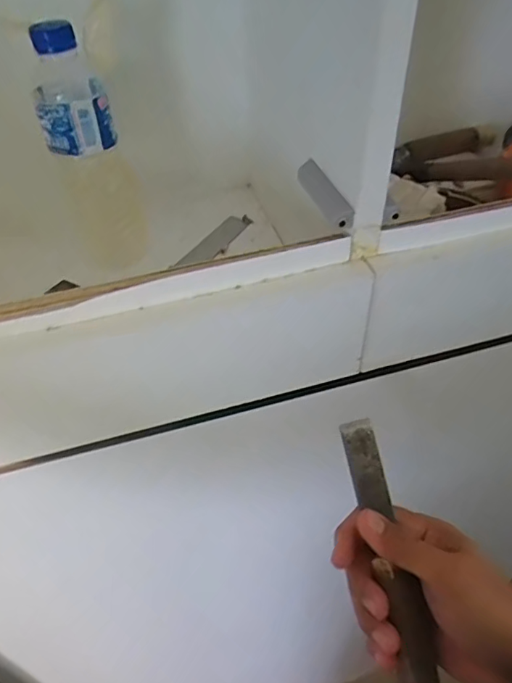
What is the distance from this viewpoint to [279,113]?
49.0cm

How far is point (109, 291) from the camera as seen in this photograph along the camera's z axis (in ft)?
1.11

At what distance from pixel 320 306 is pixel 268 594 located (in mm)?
625

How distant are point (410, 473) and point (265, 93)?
739mm

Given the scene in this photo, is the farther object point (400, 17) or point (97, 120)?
point (97, 120)

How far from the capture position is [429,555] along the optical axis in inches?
13.07

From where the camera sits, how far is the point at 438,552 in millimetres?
335

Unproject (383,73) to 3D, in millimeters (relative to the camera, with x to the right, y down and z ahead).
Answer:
(77, -162, 313)

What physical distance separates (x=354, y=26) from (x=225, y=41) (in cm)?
22.5

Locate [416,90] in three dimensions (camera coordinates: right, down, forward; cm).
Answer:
(26.2, -41.0, 84.8)

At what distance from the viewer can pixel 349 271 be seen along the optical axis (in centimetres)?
37.6

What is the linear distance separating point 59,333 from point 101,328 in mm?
27

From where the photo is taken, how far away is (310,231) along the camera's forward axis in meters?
0.53

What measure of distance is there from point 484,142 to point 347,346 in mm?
404

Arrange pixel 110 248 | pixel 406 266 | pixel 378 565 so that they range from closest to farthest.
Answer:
pixel 378 565 → pixel 406 266 → pixel 110 248

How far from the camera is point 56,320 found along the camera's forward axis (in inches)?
13.08

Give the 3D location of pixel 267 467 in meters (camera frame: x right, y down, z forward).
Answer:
(0.016, 0.168, 0.695)

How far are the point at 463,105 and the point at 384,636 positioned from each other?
0.71 metres

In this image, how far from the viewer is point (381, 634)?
33.6 cm

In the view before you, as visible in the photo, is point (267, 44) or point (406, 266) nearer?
point (406, 266)

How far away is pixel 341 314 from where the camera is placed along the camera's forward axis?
403 millimetres

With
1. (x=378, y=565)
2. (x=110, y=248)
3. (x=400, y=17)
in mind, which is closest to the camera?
(x=400, y=17)
